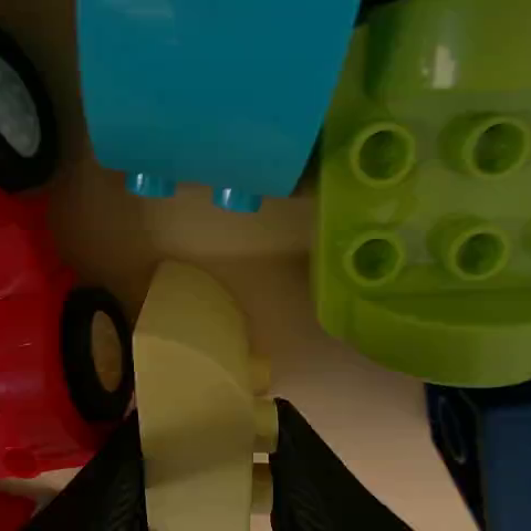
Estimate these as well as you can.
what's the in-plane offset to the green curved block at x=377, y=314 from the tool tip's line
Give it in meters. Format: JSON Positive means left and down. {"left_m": -0.027, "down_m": -0.035}
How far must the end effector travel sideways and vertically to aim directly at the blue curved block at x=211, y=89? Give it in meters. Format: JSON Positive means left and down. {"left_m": 0.000, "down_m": -0.069}
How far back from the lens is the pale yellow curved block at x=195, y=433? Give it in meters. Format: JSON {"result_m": 0.074}
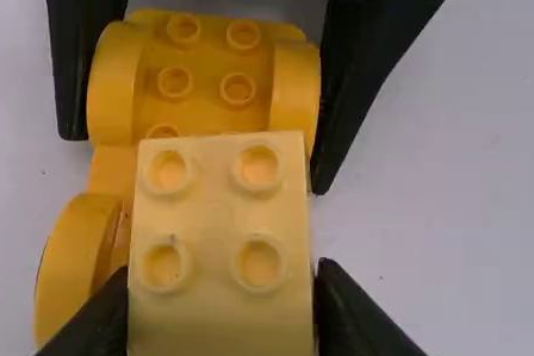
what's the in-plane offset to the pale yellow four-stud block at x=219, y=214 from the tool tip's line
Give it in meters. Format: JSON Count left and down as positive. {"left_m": 0.001, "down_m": -0.021}
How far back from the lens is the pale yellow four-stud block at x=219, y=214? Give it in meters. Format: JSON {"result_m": 0.082}
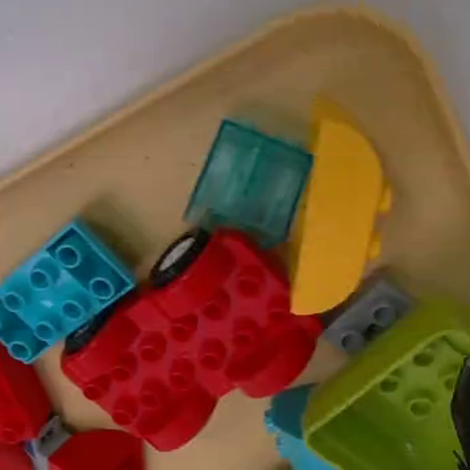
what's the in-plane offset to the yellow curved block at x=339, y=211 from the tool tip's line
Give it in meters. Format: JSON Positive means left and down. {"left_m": -0.041, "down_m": -0.002}
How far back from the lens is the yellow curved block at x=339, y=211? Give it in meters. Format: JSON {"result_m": 0.154}
